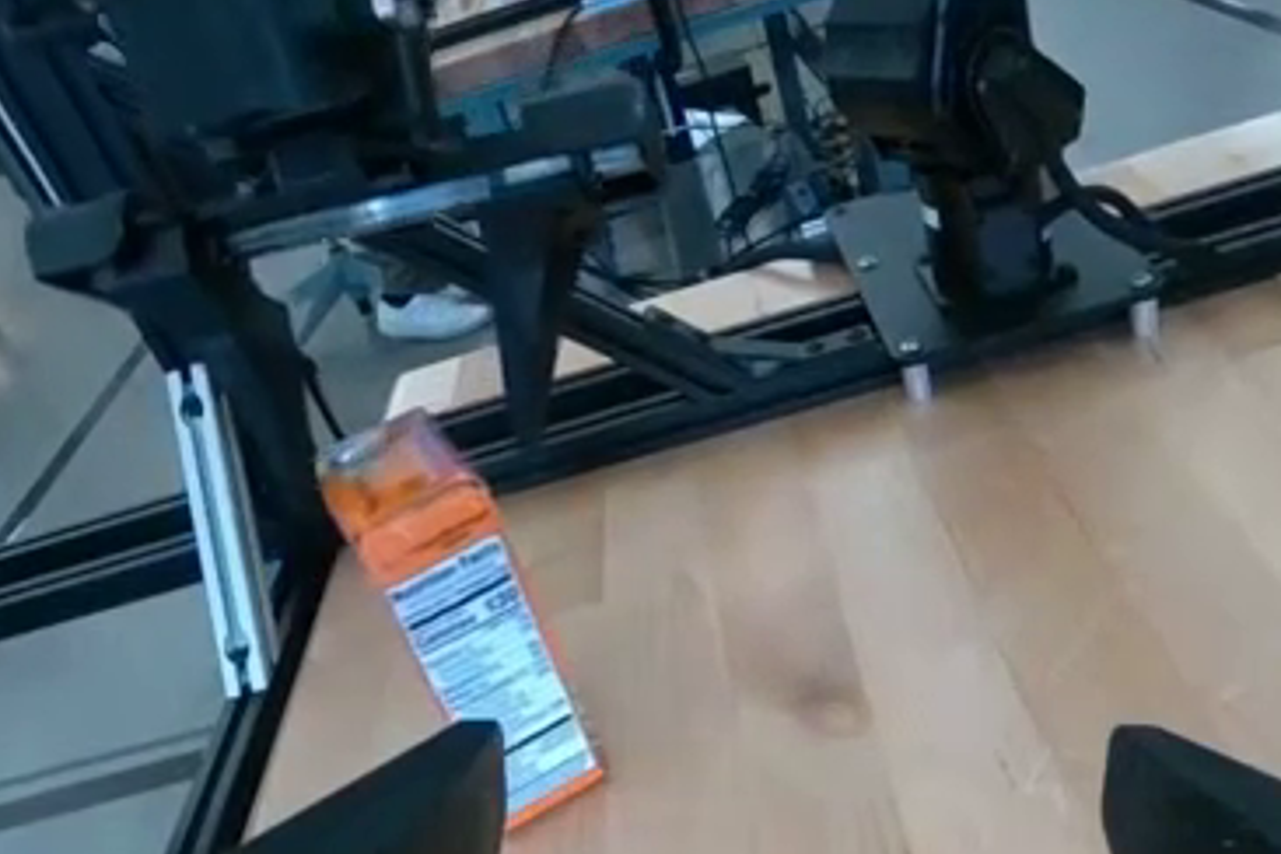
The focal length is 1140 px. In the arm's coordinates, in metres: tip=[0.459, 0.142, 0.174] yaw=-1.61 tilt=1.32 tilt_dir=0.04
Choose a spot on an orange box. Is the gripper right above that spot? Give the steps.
Orange box: pixel (407, 498)
Spot straight below the gripper: below the picture
Gap right in the picture ≈ -0.117 m
Gap up in the picture ≈ 0.196 m
Picture right, in the arm's axes = (cos(yaw), sin(yaw)) = (cos(-1.61), sin(-1.61)) = (-0.039, -0.999)
Picture up, in the arm's axes = (-sin(yaw), cos(yaw)) = (0.999, -0.039)
Move = gap right * picture right + gap up * picture up = -0.117 * (-0.039, -0.999) + 0.196 * (0.999, -0.039) = (0.200, 0.109) m
Goal = tip + move = (0.459, 0.142) + (0.200, 0.109) = (0.659, 0.251) m
Distance to move = sqrt(0.200^2 + 0.109^2) = 0.228 m
Lined up (within 0.02 m)? 0.228 >= 0.02, so no
